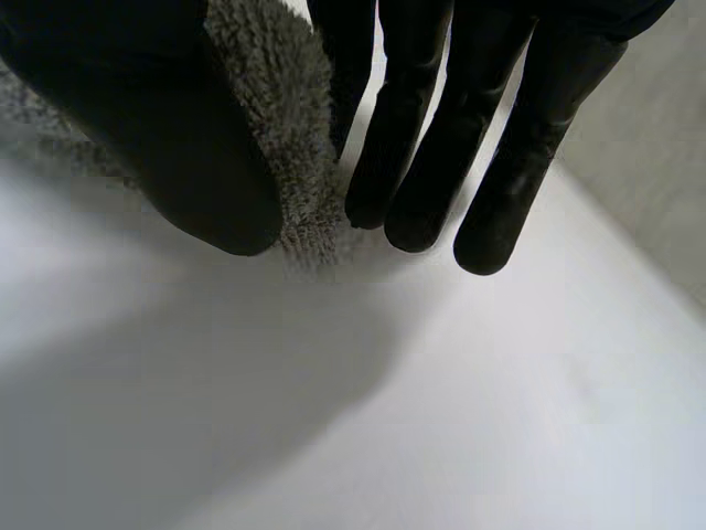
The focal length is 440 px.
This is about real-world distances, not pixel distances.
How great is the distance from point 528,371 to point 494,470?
0.073 metres

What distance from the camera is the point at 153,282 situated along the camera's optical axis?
0.142 m

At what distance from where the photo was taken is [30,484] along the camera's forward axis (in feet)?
0.318

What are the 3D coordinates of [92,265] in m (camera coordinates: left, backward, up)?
(0.080, -0.134, -0.001)

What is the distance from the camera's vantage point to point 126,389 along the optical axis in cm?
11.8

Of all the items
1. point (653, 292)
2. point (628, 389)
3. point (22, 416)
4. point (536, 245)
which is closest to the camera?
point (22, 416)

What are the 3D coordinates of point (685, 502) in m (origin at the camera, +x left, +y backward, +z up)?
(-0.186, -0.238, -0.133)

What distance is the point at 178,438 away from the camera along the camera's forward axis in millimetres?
118

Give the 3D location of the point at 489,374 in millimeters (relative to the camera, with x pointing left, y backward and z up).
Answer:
(-68, -210, -55)

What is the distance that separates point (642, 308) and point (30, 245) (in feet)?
1.562

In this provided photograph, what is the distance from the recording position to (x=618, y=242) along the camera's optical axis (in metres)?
0.524

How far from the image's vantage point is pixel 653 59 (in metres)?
0.499

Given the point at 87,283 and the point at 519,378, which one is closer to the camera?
the point at 87,283

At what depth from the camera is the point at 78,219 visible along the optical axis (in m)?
0.139

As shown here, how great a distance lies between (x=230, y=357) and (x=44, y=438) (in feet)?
0.171

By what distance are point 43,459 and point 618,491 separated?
0.789ft

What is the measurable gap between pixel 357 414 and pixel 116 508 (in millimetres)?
78

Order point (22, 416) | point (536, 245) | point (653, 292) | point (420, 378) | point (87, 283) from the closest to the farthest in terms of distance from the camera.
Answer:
point (22, 416) → point (87, 283) → point (420, 378) → point (536, 245) → point (653, 292)

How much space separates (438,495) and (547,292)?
0.199m

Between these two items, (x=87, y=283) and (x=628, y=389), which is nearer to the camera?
(x=87, y=283)

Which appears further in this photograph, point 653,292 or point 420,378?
point 653,292

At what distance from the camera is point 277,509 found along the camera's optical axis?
120mm

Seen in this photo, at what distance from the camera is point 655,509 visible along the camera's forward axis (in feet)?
0.720
